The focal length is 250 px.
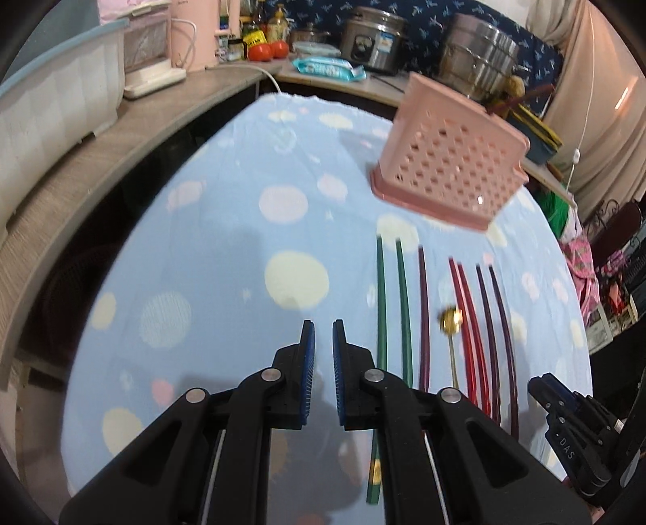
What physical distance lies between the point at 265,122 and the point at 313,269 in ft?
0.880

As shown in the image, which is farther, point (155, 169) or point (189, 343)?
point (155, 169)

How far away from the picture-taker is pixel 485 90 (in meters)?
0.549

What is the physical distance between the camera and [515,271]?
26.4 centimetres

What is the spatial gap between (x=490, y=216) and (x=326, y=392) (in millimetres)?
299

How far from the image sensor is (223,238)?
21.0 cm

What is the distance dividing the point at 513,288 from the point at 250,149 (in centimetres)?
38.3

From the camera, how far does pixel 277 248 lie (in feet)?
0.704

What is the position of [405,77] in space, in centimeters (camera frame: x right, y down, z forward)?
(33.9, -76.0, 77.3)

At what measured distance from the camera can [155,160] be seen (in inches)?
13.92

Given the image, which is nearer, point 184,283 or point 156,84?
point 184,283

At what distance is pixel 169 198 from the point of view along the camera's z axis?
22.6 centimetres

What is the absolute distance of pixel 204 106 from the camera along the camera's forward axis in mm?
299

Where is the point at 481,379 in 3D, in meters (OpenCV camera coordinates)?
(0.146, 0.109, 0.177)

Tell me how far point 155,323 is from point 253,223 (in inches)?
4.97

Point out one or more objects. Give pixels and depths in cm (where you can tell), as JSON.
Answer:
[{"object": "gold spoon", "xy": [450, 318], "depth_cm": 19.7}, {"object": "wooden counter", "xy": [101, 133]}, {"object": "rice cooker", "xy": [372, 36]}, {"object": "pink perforated utensil basket", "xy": [448, 157], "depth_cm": 22.0}]

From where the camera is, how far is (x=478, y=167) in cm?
22.1

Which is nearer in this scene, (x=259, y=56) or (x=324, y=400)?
(x=324, y=400)
